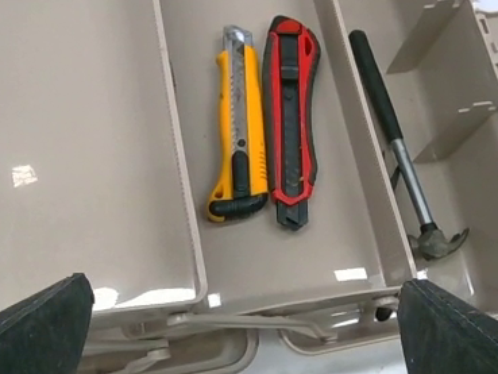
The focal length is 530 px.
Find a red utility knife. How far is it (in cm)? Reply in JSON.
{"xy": [290, 56], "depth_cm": 36.6}
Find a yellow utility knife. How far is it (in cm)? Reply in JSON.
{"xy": [240, 195], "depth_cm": 33.3}
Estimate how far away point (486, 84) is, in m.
0.431
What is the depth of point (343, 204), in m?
0.357
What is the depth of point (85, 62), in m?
0.296
